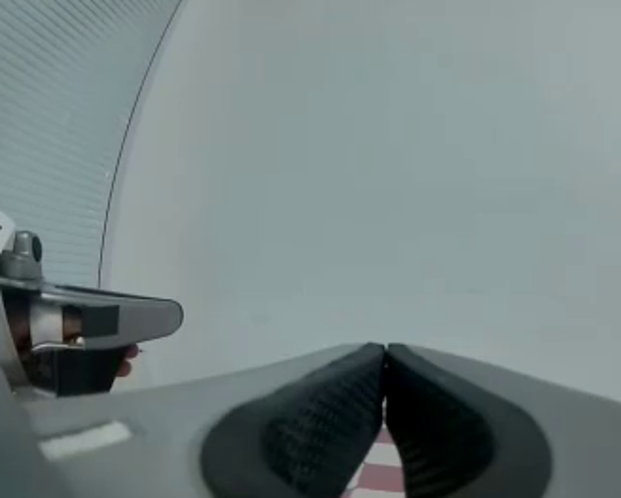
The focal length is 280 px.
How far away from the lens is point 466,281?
2.133ft

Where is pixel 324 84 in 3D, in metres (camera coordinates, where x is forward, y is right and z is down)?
(0.827, 0.026, -0.522)

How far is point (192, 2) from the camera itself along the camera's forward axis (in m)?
0.746

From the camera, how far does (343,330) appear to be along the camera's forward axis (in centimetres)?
75.9

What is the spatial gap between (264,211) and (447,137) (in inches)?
22.72

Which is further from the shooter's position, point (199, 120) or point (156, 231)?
point (199, 120)

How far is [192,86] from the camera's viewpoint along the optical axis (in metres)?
0.848

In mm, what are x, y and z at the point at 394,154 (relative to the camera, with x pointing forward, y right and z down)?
(736, 227, -261)

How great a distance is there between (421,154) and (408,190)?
0.364 feet

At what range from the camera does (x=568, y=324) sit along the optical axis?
0.543 metres

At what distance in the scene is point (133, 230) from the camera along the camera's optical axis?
2.477 ft

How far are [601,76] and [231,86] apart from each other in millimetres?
1289

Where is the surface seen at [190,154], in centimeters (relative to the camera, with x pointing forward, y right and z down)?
(89.4, -39.5, -28.9)

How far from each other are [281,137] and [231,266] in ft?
1.381

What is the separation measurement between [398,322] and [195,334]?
2.061 feet

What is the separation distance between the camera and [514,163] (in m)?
0.612

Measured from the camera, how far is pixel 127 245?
74.5 centimetres

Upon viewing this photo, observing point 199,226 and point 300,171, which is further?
point 199,226

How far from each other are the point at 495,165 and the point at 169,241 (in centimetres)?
95.6

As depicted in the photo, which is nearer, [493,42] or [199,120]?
[493,42]

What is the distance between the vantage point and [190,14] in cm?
75.5
